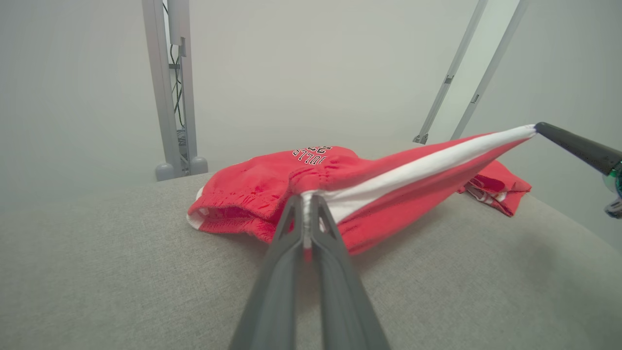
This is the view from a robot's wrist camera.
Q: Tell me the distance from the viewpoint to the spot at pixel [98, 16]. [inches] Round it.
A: 14
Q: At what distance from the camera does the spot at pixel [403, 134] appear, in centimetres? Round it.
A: 105
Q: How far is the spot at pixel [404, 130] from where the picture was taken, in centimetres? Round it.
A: 103
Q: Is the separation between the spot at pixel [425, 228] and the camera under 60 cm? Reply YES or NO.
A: YES
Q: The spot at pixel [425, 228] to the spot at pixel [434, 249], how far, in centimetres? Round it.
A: 3
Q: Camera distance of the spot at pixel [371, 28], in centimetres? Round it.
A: 66
